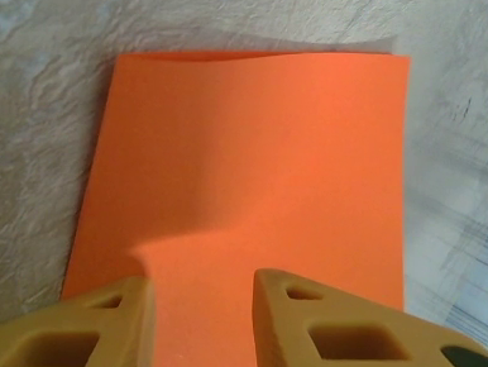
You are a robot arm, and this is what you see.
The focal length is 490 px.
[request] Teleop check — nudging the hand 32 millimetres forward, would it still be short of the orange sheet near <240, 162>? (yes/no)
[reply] No.
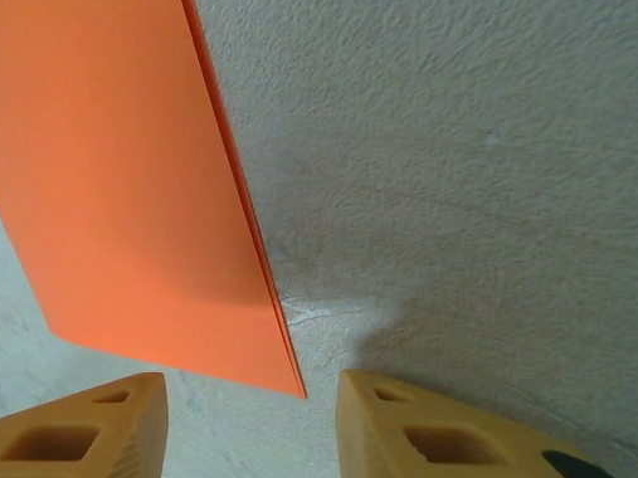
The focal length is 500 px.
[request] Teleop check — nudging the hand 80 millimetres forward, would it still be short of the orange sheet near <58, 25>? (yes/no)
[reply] No.
